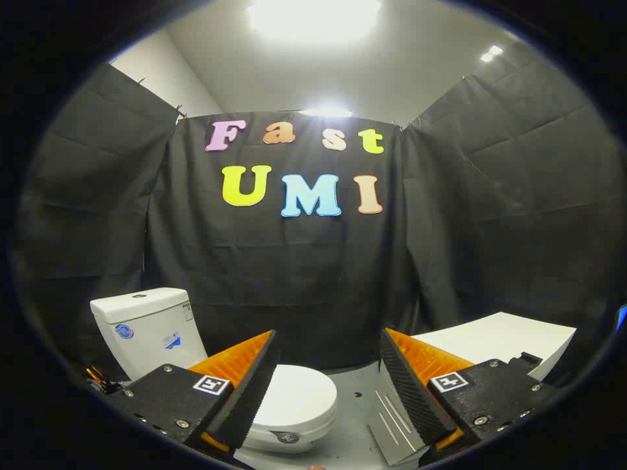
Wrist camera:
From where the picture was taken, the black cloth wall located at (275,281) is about 1.183 m away.
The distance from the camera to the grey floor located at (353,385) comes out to 0.950 m.
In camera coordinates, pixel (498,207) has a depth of 0.659 m.
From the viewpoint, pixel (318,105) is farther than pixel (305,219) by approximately 0.779 m.
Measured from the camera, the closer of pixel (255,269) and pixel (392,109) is pixel (255,269).
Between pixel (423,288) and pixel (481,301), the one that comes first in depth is pixel (481,301).
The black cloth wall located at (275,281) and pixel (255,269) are 0.136 m apart.
